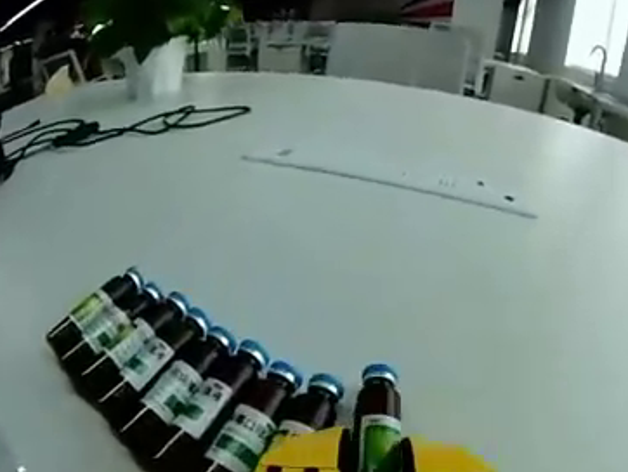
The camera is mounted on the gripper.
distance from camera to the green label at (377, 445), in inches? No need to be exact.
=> around 4 in
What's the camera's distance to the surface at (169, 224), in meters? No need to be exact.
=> around 0.27 m
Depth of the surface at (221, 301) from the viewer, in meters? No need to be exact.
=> around 0.20 m
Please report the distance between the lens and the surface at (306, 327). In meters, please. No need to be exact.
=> around 0.18 m
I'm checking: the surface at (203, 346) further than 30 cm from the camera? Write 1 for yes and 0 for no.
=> 0
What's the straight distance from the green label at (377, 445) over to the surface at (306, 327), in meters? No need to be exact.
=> around 0.09 m
